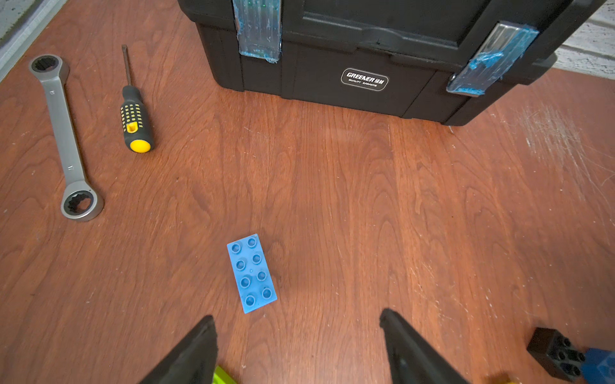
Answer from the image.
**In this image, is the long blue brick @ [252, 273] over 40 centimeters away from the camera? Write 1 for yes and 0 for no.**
0

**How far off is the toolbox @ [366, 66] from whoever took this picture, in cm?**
Roughly 24.8 centimeters from the viewpoint.

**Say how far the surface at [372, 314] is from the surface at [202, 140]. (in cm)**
Just about 27.2 centimeters.

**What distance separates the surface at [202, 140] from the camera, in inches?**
Somewhere near 10.6 inches.

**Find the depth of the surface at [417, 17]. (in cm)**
Maybe 20.2 centimeters.

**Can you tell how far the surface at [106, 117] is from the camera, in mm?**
About 264 millimeters.

